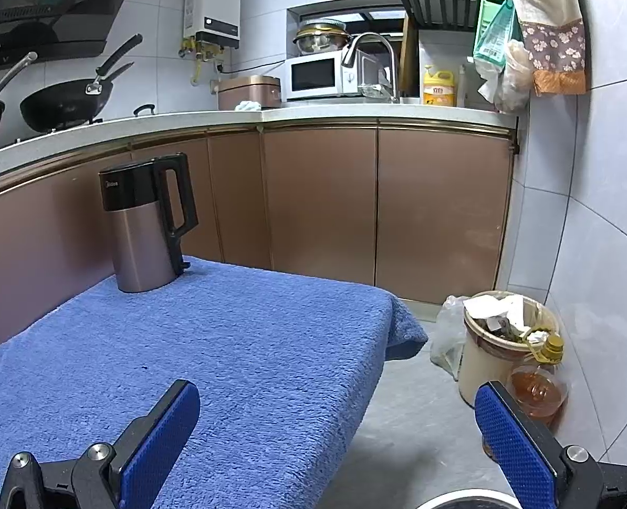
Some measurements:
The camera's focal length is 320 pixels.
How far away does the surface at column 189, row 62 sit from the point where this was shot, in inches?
Somewhere near 55.9 inches.
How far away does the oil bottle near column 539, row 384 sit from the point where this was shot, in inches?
Somewhere near 21.5 inches.
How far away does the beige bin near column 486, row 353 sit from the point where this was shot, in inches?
Somewhere near 27.3 inches.
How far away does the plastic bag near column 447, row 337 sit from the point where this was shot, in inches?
Somewhere near 36.3 inches.
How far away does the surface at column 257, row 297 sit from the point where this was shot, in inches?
Somewhere near 20.4 inches.
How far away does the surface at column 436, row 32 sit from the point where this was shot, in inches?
Somewhere near 48.3 inches.
